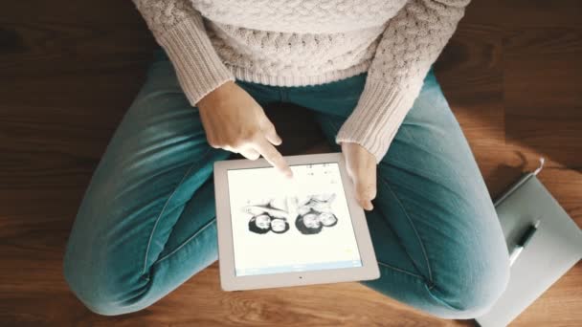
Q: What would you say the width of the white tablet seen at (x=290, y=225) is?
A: 19.7 cm
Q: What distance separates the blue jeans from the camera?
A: 90.2 cm
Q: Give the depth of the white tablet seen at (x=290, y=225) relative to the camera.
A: 84.3 cm
